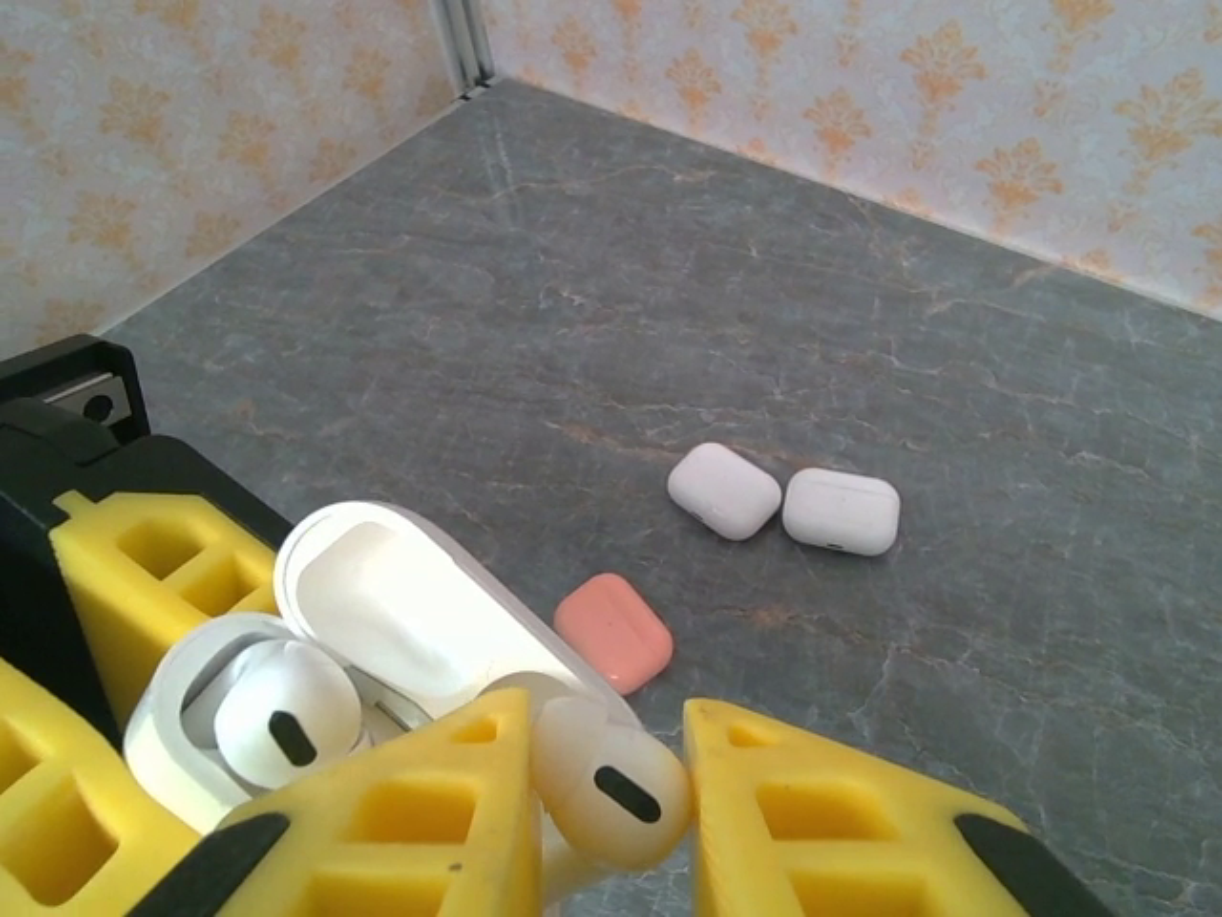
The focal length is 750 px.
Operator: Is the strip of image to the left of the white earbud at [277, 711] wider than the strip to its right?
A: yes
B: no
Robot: B
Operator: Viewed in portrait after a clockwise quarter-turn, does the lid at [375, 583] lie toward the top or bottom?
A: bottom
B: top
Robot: B
